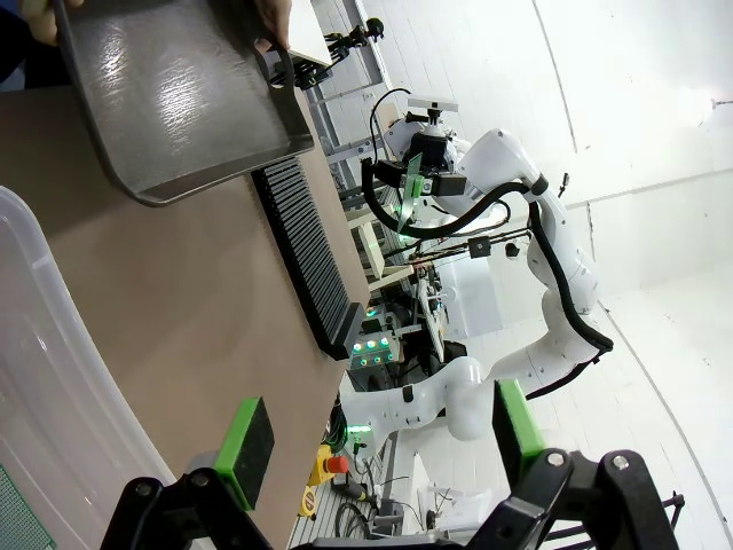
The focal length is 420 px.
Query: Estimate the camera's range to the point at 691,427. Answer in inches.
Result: roughly 98.4 in
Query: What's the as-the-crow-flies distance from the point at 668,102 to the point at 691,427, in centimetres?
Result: roughly 339.2 cm
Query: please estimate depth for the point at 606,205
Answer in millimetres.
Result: roughly 4139 mm
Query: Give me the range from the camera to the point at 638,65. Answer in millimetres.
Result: roughly 3327 mm
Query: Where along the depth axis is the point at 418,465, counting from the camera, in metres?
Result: roughly 1.364 m
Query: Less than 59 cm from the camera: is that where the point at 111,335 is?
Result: yes
